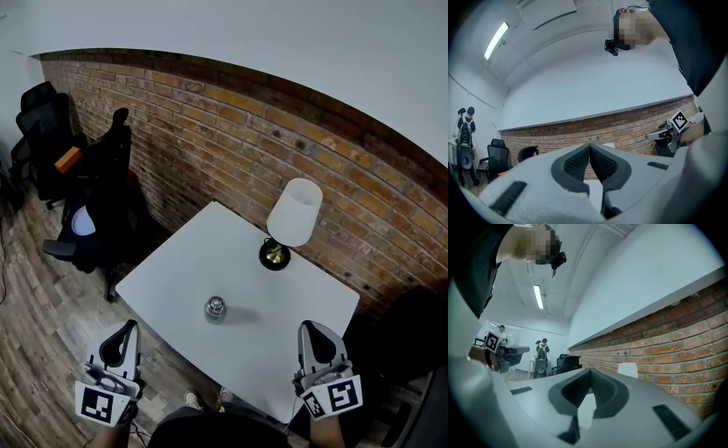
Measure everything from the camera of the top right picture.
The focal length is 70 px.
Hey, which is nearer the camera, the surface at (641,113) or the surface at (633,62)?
Closer: the surface at (641,113)
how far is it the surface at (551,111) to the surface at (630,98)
That's roughly 38.0 inches.
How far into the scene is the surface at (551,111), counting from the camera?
That's 31.1 inches.
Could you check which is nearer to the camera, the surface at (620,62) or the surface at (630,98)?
The surface at (630,98) sits closer.
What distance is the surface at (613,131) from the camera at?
Somewhere near 27.6 inches.
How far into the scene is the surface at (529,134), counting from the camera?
Estimated at 35.2 inches.
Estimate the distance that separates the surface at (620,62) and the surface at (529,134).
Straight line: 78.8 inches.
